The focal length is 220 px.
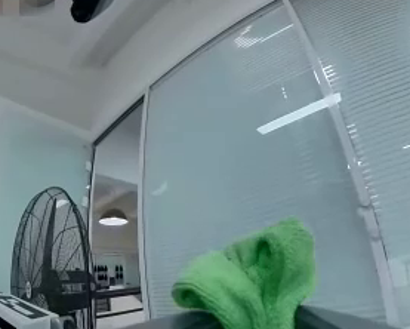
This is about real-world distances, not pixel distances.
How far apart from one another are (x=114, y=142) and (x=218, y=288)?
200.0 cm

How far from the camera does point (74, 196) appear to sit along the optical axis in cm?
184.0

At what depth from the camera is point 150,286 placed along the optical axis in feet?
3.528

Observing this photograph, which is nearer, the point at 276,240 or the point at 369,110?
the point at 276,240

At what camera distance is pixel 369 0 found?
2.278 feet

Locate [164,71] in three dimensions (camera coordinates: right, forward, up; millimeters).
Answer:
(-279, 1504, 615)

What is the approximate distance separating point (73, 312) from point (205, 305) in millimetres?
951

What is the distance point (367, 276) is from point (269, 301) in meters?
0.610

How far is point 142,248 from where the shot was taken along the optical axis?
3.811 ft

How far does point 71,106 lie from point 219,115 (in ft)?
6.304

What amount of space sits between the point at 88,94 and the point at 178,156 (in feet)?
6.181

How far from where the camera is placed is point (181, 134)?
3.953ft

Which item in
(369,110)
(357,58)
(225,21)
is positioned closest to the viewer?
(369,110)

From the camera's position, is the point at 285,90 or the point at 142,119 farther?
the point at 142,119

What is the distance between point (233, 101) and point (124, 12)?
1823 mm

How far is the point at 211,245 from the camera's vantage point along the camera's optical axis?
0.872m

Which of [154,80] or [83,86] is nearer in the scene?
[154,80]

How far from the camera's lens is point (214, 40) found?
4.174 ft

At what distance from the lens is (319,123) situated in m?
0.702

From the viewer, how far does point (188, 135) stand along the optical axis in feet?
3.798

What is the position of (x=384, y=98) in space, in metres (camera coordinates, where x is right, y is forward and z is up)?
(0.554, 0.563, 0.235)

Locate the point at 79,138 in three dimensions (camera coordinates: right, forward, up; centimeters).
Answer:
(-116.5, 205.6, 25.5)

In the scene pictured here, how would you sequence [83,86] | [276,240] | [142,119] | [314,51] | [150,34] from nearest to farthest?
[276,240], [314,51], [142,119], [150,34], [83,86]
